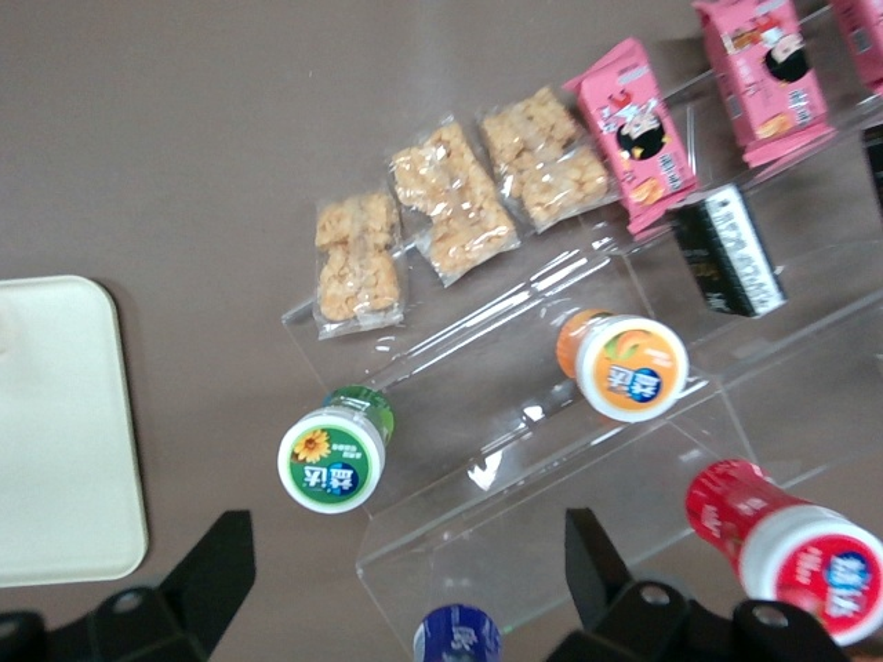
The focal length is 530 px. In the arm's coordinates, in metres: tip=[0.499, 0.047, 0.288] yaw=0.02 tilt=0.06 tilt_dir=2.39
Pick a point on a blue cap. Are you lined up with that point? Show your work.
Blue cap: at (457, 637)
Spot straight below the gripper: (453, 365)
Offset right in the image ~ 0.007 m
Offset up in the image ~ -0.123 m
Image right, in the arm's axes = (cos(yaw), sin(yaw)) = (cos(0.02), sin(0.02)) = (1.000, 0.020)
Image up, in the arm's axes = (-sin(yaw), cos(yaw)) = (-0.020, 1.000)
Move = offset right * image right + offset up * image up = 0.007 * (1.000, 0.020) + (-0.123) * (-0.020, 1.000) = (0.009, -0.123) m
Goal = tip + move = (0.499, 0.047) + (0.009, -0.123) = (0.508, -0.076) m
Length of the move = sqrt(0.009**2 + (-0.123)**2) = 0.123 m
Lined up (within 0.02 m)? 0.123 >= 0.02, so no
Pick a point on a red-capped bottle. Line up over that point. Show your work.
Red-capped bottle: at (787, 545)
Spot straight below the gripper: (453, 365)
Offset right in the image ~ 0.148 m
Offset up in the image ~ -0.045 m
Image right, in the arm's axes = (cos(yaw), sin(yaw)) = (cos(0.02), sin(0.02)) = (1.000, 0.020)
Image up, in the arm's axes = (-sin(yaw), cos(yaw)) = (-0.020, 1.000)
Move = offset right * image right + offset up * image up = 0.148 * (1.000, 0.020) + (-0.045) * (-0.020, 1.000) = (0.149, -0.042) m
Goal = tip + move = (0.499, 0.047) + (0.149, -0.042) = (0.648, 0.005) m
Length of the move = sqrt(0.149**2 + (-0.042)**2) = 0.155 m
Lined up before moving (within 0.02 m)? 0.155 >= 0.02, so no
